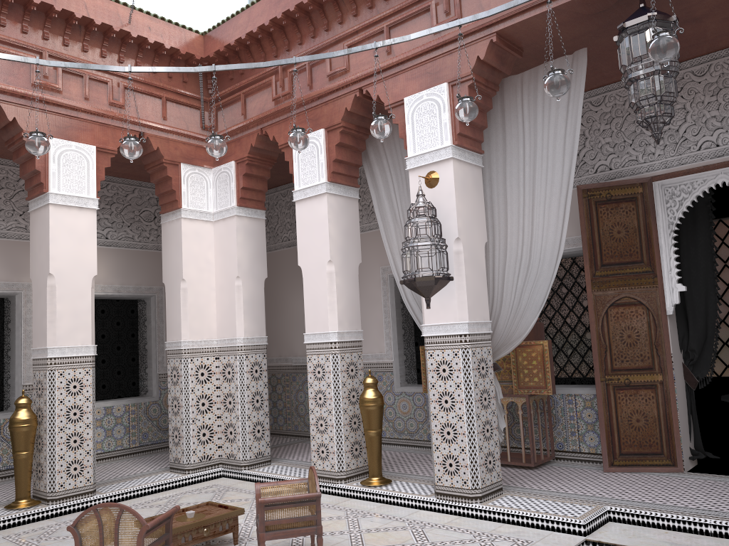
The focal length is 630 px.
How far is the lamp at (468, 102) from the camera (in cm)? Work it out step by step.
Opposite edges: (460, 26), (457, 118)
Actual size ~ 31.2 cm
Size in pixels = sqrt((460 - 457)**2 + (118 - 26)**2) = 92 px
Distance from the camera = focal length * actual size / size in pixels = 630 * 31.2 / 92 = 213.7 cm
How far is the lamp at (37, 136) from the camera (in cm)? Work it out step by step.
Opposite edges: (35, 70), (50, 148)
Actual size ~ 28.4 cm
Size in pixels = sqrt((50 - 35)**2 + (148 - 70)**2) = 79 px
Distance from the camera = focal length * actual size / size in pixels = 630 * 28.4 / 79 = 226.5 cm
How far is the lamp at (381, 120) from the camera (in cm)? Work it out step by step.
Opposite edges: (377, 46), (372, 135)
Actual size ~ 32.2 cm
Size in pixels = sqrt((377 - 372)**2 + (135 - 46)**2) = 89 px
Distance from the camera = focal length * actual size / size in pixels = 630 * 32.2 / 89 = 227.9 cm
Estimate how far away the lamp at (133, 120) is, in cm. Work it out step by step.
Opposite edges: (130, 70), (121, 154)
Actual size ~ 31.4 cm
Size in pixels = sqrt((130 - 121)**2 + (154 - 70)**2) = 84 px
Distance from the camera = focal length * actual size / size in pixels = 630 * 31.4 / 84 = 235.5 cm
